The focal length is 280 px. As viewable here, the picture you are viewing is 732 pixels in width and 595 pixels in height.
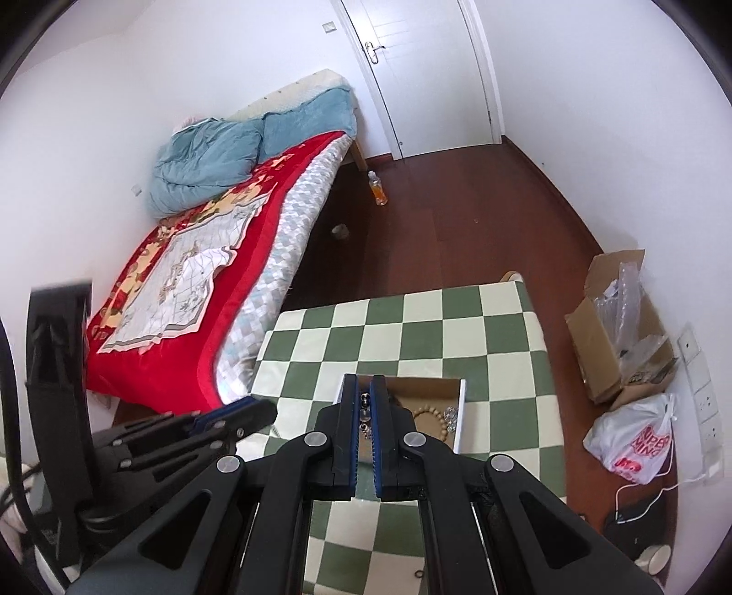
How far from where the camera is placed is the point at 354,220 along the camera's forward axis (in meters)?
1.686

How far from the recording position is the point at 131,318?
0.972m

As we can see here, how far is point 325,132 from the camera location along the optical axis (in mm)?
1605

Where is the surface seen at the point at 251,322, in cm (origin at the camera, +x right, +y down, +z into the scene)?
(-28.7, 3.0, 68.2)

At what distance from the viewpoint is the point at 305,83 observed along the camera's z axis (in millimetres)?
1568

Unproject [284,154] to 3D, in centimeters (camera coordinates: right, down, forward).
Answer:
(-53.2, -104.9, 163.0)

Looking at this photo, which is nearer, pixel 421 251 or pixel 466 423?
pixel 466 423

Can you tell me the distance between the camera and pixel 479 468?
0.068 metres

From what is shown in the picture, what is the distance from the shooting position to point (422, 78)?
152.3cm

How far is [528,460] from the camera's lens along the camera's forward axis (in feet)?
1.010

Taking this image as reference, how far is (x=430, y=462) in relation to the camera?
0.069 meters

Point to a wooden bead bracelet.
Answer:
(428,424)

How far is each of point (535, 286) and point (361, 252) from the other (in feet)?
2.891

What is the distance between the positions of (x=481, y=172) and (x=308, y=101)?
52.80 inches

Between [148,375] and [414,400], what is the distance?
0.761 meters

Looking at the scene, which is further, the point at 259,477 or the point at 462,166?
the point at 462,166

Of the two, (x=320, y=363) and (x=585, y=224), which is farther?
(x=585, y=224)

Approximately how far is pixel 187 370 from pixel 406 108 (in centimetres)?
219.6
